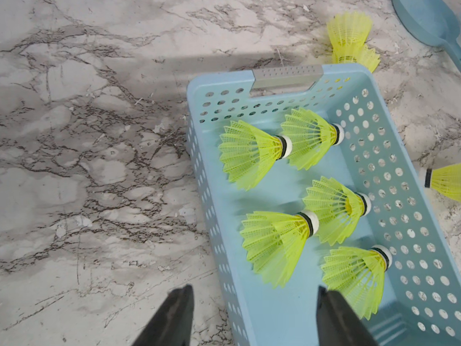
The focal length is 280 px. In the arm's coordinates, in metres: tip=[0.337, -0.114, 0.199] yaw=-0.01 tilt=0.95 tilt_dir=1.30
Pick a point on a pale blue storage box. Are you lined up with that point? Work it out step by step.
Pale blue storage box: pixel (427, 329)
Going straight down, the gripper lands at: (181, 289)
Gap right in the image ≈ 0.243 m
Gap up in the image ≈ -0.036 m
Image right, in the arm's axes = (cos(yaw), sin(yaw)) = (cos(-0.01), sin(-0.01)) = (1.000, -0.010)
Image up, in the arm's axes = (-sin(yaw), cos(yaw)) = (0.010, 1.000)
Move = gap right × image right + gap up × image up = 0.243 × (1.000, -0.010) + (-0.036) × (0.010, 1.000) = (0.243, -0.038) m
New position = tip + move = (0.337, -0.114) + (0.243, -0.038) = (0.580, -0.152) m
Length of the move = √(0.243² + (-0.038)²) = 0.246 m
Lined up (within 0.02 m)? 0.246 ≥ 0.02, so no
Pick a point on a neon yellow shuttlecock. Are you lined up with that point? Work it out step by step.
Neon yellow shuttlecock: pixel (275, 234)
Going straight down, the gripper lands at: (181, 289)
Gap right in the image ≈ 0.076 m
Gap up in the image ≈ 0.042 m
Image right, in the arm's axes = (cos(yaw), sin(yaw)) = (cos(-0.01), sin(-0.01)) = (1.000, -0.010)
Image up, in the arm's axes = (-sin(yaw), cos(yaw)) = (0.010, 1.000)
Move = gap right × image right + gap up × image up = 0.076 × (1.000, -0.010) + 0.042 × (0.010, 1.000) = (0.076, 0.041) m
New position = tip + move = (0.337, -0.114) + (0.076, 0.041) = (0.413, -0.073) m
Length of the move = √(0.076² + 0.041²) = 0.086 m
Lined up (within 0.02 m)? 0.086 ≥ 0.02, so no
